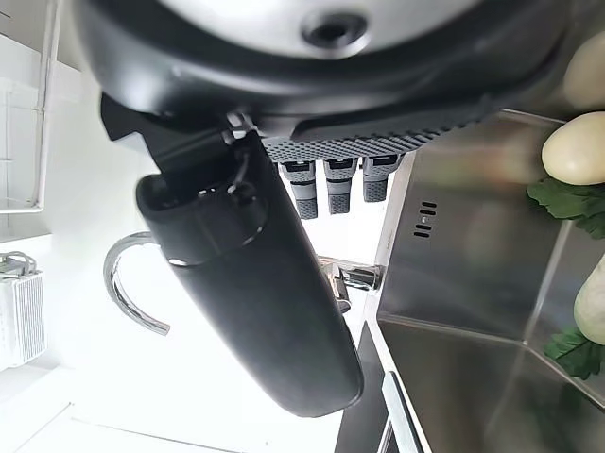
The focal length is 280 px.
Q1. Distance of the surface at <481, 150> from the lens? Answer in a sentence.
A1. Measured from the camera, the surface at <481, 150> is 31.8 centimetres away.

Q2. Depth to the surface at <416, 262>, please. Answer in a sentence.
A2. Judging by eye, the surface at <416, 262> is 35.9 centimetres from the camera.

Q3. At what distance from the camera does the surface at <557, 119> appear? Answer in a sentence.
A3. The distance between the camera and the surface at <557, 119> comes out to 29.4 centimetres.

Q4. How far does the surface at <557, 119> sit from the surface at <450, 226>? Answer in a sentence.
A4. The actual distance between the surface at <450, 226> and the surface at <557, 119> is close to 14.8 centimetres.

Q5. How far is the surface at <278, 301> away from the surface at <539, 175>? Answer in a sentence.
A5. The Euclidean distance from the surface at <278, 301> to the surface at <539, 175> measures 37.4 centimetres.

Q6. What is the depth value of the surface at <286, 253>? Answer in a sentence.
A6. The surface at <286, 253> lies at roughly 6.2 centimetres from the camera.

